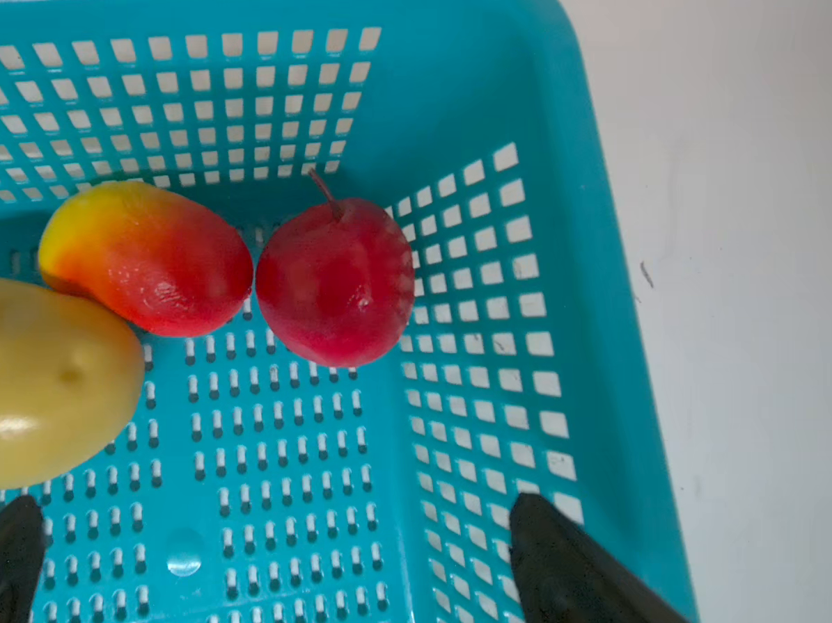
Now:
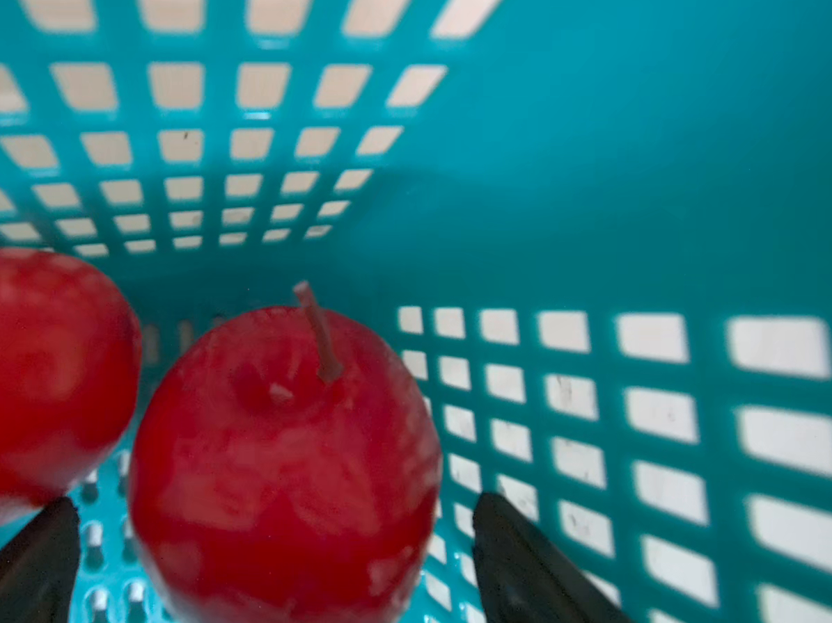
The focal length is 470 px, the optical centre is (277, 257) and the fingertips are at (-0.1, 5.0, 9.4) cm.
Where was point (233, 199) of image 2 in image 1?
[285, 139]
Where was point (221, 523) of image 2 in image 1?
[302, 286]
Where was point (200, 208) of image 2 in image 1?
[269, 144]
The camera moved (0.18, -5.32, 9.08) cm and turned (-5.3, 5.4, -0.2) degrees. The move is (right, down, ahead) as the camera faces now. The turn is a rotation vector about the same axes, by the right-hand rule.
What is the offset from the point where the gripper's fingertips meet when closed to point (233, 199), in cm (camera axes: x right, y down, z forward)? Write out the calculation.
Match in image 1: (285, 139)
Lens distortion: small, but non-square pixels can throw off triangulation
Depth ≈ 9.3 cm
Right of the camera = (x − centre x) × depth ÷ focal length = (233 − 277) × 9.3 ÷ 470 = -0.9 cm
Down from the camera = (y − centre y) × depth ÷ focal length = (199 − 257) × 9.3 ÷ 470 = -1.1 cm
From the fingertips = (right, down, depth) − fingertips = (-0.9, -1.1, 9.3) − (-0.1, 5.0, 9.4) = (-0.8, -6.1, -0.1) cm
Between the fingers? no
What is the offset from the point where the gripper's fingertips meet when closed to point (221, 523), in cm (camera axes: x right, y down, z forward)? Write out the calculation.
Match in image 1: (302, 286)
Lens distortion: small
With the camera's turn undone = (302, 286) rotated by (5.3, -5.4, 0.2) degrees = (258, 242)
Shift in y = 242 − 523 = -281 px
Pixels from centre = 242 − 257 = -15 px
Depth = (focal length × move down − pixels from centre × move ahead) ÷ shift = (470 × (-5.32) − (-15) × 9.08) ÷ (-281) = (-2500.4 − (-136.2)) ÷ (-281) = -2364.2 ÷ (-281) = 8.4 cm
Right of the camera ≈ -1.0 cm
Down from the camera ≈ 4.5 cm
From the fingertips = (right, down, depth) − fingertips = (-1.0, 4.5, 8.4) − (-0.1, 5.0, 9.4) = (-0.9, -0.5, -1.0) cm
Between the fingers? yes
